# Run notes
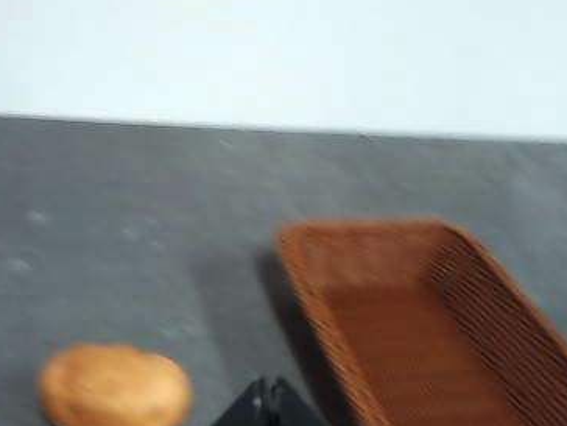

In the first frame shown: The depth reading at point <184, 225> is 67.0 cm.
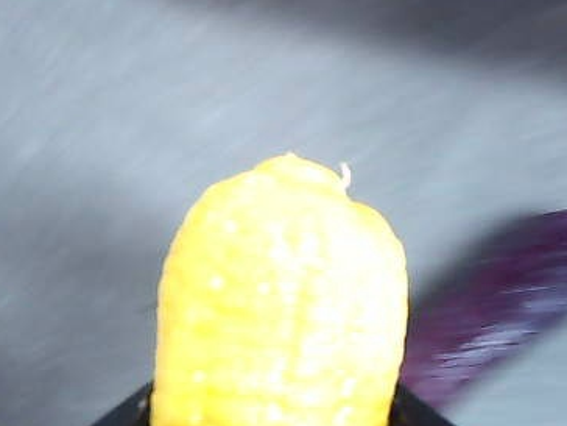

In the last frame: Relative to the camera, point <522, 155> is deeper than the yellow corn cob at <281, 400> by 23.6 cm.
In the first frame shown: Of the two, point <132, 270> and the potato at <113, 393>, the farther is point <132, 270>.
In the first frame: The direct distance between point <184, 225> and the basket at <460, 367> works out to 28.1 cm.
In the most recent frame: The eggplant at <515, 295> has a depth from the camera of 27.1 cm.
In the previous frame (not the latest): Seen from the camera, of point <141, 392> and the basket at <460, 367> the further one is the basket at <460, 367>.
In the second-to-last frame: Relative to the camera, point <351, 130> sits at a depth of 93.1 cm.
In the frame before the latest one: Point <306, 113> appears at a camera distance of 89.1 cm.
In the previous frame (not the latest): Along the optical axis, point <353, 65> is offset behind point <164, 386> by 45.0 cm.
